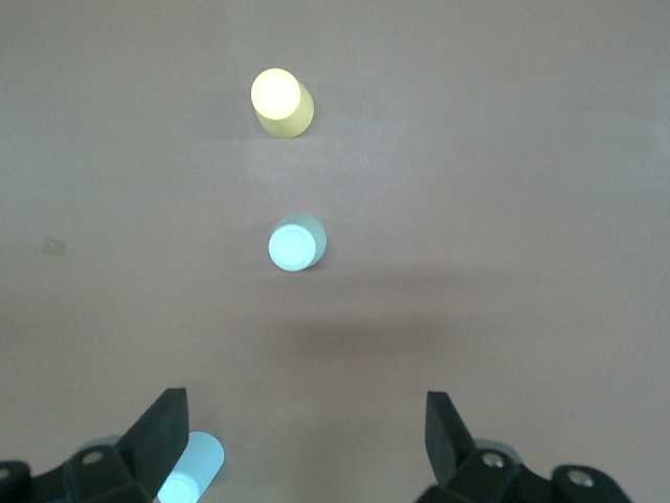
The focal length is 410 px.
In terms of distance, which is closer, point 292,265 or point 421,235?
point 292,265

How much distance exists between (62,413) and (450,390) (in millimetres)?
580

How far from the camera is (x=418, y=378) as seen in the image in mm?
588

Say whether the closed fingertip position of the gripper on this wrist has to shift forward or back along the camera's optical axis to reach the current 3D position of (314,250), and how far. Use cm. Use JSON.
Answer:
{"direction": "forward", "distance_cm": 32.2}

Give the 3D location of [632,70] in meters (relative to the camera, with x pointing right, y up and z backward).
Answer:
(0.386, 0.238, -0.525)

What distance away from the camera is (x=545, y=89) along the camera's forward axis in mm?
530

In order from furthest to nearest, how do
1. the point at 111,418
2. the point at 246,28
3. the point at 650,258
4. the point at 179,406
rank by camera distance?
the point at 111,418
the point at 650,258
the point at 246,28
the point at 179,406

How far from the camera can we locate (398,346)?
581 millimetres

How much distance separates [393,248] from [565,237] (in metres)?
0.240

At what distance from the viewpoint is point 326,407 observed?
596 mm

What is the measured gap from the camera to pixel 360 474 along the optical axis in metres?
0.610

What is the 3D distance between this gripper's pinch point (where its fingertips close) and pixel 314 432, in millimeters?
485

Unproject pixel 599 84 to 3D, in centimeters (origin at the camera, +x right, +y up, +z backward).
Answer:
(34.5, 22.2, -52.8)

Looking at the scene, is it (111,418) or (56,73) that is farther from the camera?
(111,418)

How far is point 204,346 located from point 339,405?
0.215 m

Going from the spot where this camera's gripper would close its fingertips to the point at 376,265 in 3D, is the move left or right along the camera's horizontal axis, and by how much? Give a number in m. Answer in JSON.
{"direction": "right", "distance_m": 0.065}

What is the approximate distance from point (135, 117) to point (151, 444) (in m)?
0.531

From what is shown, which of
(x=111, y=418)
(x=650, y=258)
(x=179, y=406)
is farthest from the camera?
(x=111, y=418)

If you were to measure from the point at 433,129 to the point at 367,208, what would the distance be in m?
0.136

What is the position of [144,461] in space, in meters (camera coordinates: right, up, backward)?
(-0.056, -0.061, -0.117)

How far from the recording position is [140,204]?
558 mm

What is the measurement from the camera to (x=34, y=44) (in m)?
0.529

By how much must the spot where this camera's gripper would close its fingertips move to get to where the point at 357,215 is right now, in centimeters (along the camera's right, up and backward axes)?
(3.8, 11.1, -39.3)

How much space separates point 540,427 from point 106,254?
0.678 meters

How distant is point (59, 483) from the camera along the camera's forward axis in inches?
4.00

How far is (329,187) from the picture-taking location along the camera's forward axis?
1.812 feet
